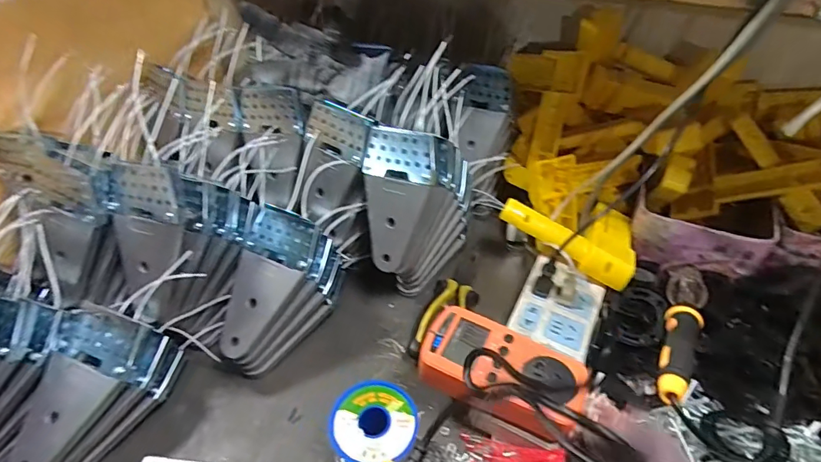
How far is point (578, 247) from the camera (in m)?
0.477
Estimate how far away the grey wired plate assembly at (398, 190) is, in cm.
44.1
